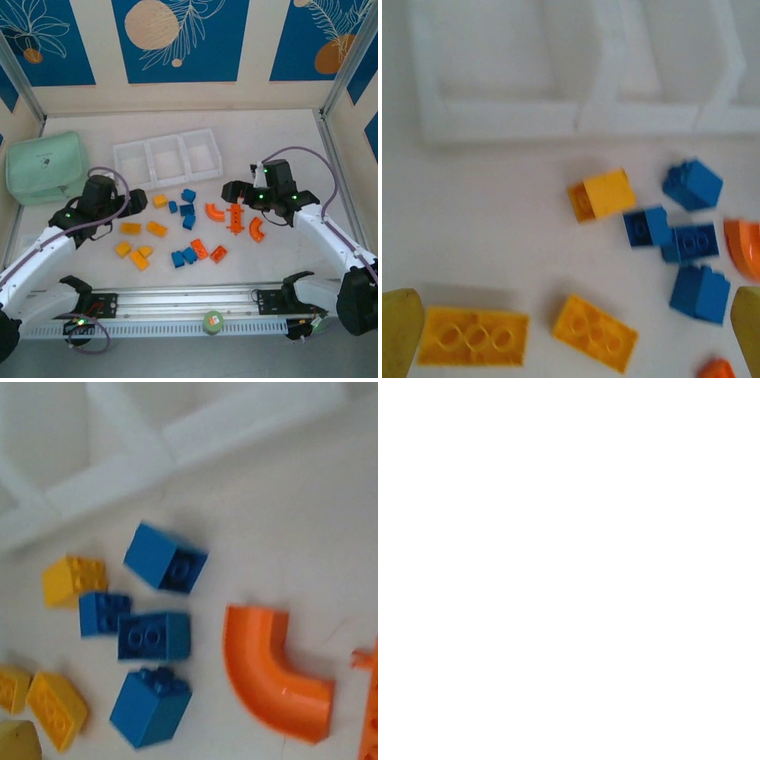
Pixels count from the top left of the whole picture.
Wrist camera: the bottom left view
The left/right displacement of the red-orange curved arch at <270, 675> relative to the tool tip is 18 mm to the right.
